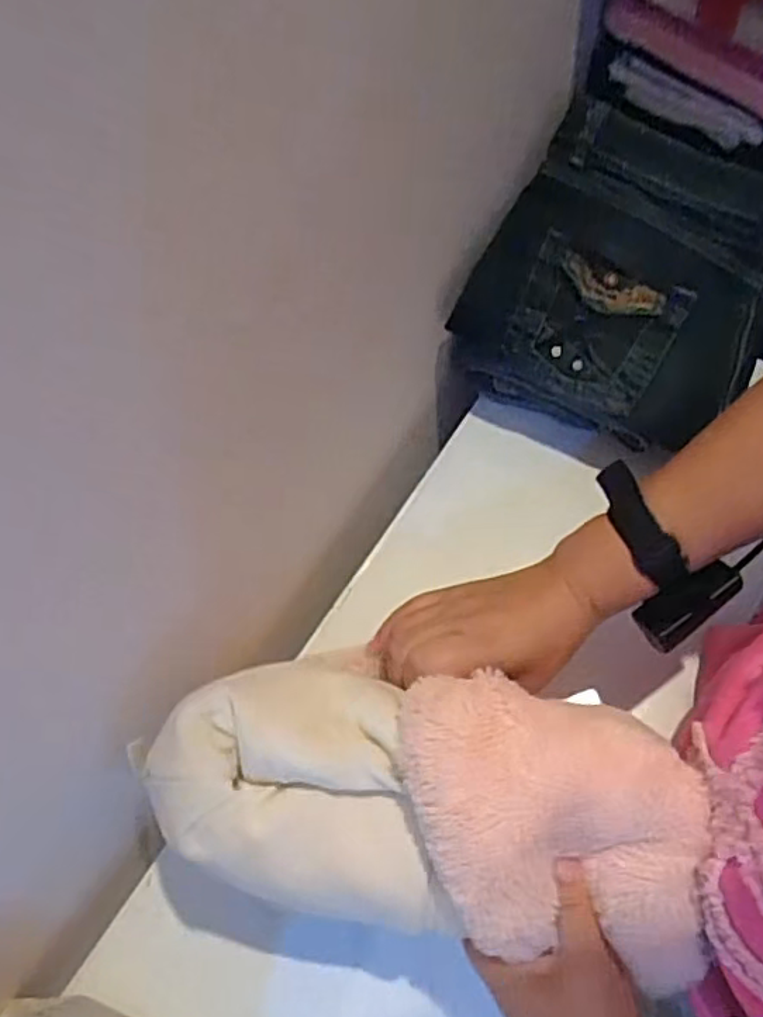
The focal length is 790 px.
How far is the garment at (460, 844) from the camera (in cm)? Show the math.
Edges: (158, 737), (701, 866)
Physical size ≈ 32.5 cm
Size in pixels = √((701 - 158)² + (866 - 737)²) = 558 px
Distance from the camera = focal length × physical size / size in pixels = 790 × 32.5 / 558 = 46.0 cm
